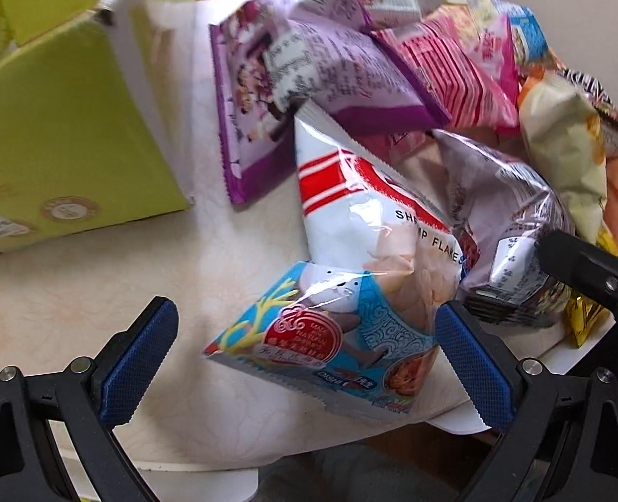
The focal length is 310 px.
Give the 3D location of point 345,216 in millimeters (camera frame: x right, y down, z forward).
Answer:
(13, -12, 106)

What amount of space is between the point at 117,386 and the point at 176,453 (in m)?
0.093

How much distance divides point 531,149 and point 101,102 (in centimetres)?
21.8

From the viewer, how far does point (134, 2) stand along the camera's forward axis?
2.16 inches

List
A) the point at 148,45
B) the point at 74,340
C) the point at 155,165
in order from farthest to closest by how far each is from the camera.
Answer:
1. the point at 74,340
2. the point at 155,165
3. the point at 148,45

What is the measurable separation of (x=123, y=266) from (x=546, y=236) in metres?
0.219

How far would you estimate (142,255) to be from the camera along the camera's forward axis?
0.153m

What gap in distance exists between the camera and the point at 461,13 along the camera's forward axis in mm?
221

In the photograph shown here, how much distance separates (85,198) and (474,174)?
0.193m

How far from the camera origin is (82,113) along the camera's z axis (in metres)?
0.066

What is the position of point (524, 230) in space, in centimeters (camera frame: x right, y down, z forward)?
(10.2, -0.7, 11.9)

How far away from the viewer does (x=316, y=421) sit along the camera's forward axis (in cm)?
13.8

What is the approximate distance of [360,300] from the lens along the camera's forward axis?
0.094 m

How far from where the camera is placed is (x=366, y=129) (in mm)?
147

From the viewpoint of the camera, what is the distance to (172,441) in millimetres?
126

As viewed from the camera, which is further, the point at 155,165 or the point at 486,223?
the point at 486,223

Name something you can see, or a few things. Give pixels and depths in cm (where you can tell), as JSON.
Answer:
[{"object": "pink bag", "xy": [451, 58], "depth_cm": 15.9}, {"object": "green cardboard box", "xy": [29, 123]}]

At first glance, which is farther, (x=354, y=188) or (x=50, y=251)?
(x=50, y=251)
